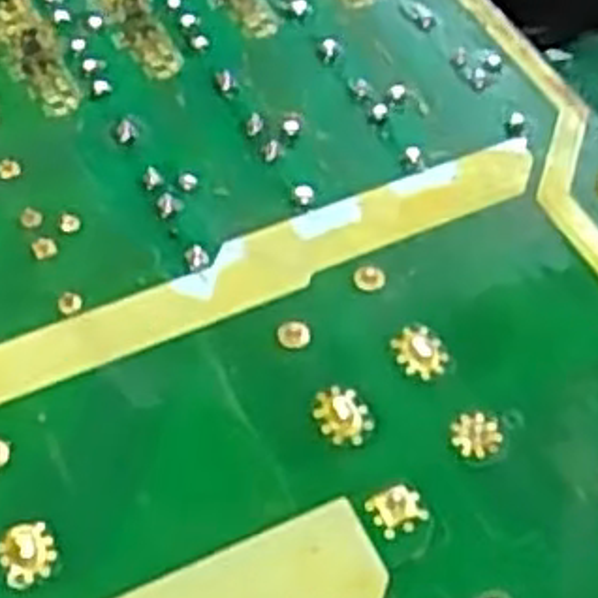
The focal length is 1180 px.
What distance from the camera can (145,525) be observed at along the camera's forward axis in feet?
0.47

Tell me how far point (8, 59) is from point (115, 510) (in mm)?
85

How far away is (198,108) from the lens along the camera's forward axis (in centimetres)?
18.7

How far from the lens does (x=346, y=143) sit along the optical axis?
18.2 centimetres

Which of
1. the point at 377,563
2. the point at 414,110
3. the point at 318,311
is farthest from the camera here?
the point at 414,110

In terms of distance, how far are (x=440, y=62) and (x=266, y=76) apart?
0.03 metres

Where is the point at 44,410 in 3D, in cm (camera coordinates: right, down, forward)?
(-3.3, 1.4, 15.3)

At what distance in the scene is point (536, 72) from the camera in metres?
0.19

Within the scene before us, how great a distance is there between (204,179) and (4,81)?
0.04 m

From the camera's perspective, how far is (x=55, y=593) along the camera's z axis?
13.9 cm

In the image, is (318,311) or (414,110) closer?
(318,311)

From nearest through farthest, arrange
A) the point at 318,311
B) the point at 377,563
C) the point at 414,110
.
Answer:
the point at 377,563 → the point at 318,311 → the point at 414,110

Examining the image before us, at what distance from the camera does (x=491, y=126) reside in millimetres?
185

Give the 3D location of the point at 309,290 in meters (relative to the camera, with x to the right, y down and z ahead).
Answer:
(0.001, -0.001, 0.165)

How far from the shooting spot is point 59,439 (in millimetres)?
151

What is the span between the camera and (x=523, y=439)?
150 mm

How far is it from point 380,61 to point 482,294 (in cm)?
5.0

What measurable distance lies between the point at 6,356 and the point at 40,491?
0.067 feet

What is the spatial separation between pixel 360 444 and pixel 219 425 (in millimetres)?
18

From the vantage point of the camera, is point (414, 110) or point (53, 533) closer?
point (53, 533)

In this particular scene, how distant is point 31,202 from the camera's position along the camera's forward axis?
6.84 inches

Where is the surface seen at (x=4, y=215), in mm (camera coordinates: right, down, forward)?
(-43, -12, 172)

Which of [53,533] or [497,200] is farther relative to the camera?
[497,200]
